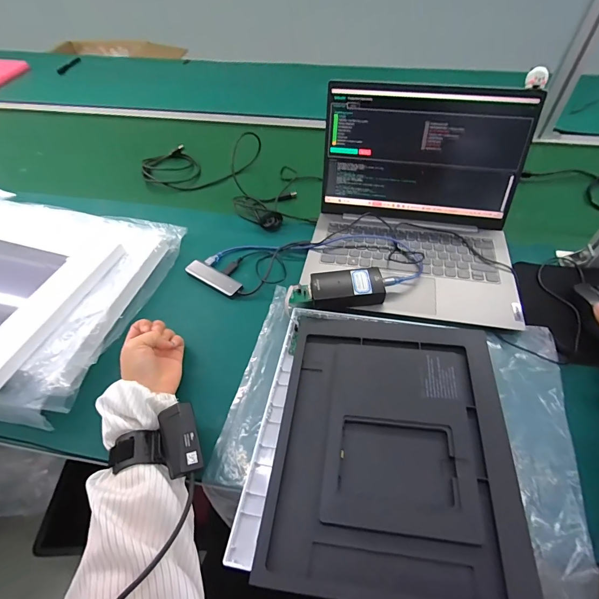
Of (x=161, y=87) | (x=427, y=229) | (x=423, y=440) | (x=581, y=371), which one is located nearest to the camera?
(x=423, y=440)

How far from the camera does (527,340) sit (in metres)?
0.44

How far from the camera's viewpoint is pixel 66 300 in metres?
0.47

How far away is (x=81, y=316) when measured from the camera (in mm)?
473

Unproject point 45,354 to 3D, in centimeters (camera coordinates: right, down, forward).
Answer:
(-31.9, 7.0, 44.2)

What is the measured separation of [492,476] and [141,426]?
363 millimetres

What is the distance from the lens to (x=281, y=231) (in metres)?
0.62

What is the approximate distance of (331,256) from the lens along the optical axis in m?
0.56

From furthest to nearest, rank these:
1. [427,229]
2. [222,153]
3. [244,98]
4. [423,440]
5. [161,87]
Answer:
[161,87]
[244,98]
[222,153]
[427,229]
[423,440]

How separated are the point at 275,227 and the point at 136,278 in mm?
245

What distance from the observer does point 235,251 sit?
0.60 metres

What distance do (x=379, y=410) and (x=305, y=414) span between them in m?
0.09

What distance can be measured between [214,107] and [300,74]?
0.902 feet

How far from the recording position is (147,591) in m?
0.27

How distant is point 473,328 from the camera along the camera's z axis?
44.7cm

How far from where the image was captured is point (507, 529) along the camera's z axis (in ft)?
0.95

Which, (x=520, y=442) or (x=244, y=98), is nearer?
(x=520, y=442)

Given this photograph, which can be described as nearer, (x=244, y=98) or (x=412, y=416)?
(x=412, y=416)

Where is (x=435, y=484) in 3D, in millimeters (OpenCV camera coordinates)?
(139, 188, 329)

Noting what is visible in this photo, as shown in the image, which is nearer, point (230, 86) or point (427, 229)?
point (427, 229)

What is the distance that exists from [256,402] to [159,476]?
0.13m

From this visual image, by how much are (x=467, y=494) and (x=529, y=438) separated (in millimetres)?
122

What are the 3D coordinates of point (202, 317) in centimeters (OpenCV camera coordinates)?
(-14.0, 2.8, 50.4)
